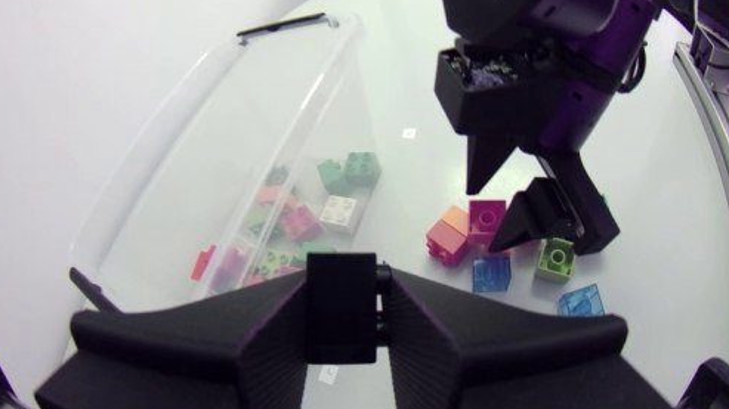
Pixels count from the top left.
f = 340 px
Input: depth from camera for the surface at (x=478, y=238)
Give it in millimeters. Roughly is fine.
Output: 252 mm
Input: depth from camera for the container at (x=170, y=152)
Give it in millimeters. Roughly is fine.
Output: 282 mm
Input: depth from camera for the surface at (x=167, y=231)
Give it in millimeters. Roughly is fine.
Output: 284 mm
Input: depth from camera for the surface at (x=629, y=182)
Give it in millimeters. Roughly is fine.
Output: 273 mm
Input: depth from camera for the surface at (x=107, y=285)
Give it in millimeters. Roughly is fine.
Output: 184 mm
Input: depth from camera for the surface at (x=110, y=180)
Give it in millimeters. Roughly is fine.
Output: 230 mm
